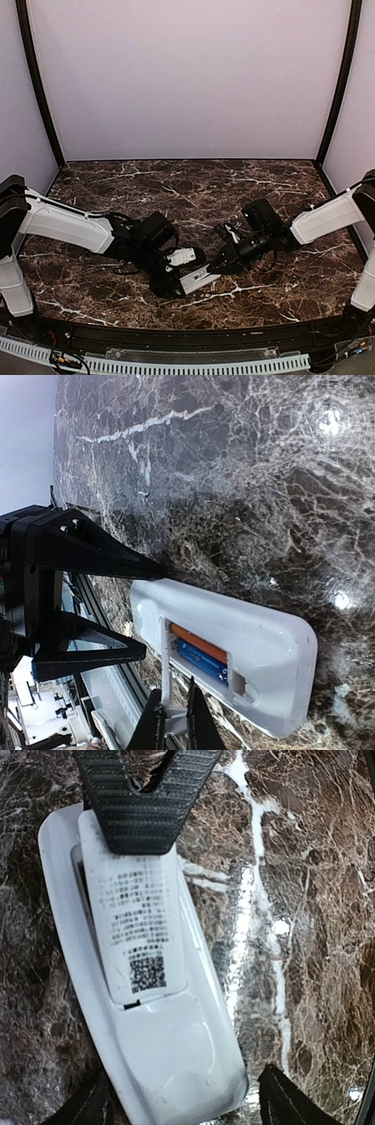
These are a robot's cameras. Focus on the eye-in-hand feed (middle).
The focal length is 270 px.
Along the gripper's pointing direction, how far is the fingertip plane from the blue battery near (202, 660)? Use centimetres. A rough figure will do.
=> 2 centimetres
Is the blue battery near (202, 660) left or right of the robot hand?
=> right
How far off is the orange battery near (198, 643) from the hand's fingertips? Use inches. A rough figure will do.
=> 1 inch
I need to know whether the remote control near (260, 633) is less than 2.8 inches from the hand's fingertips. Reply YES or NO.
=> YES
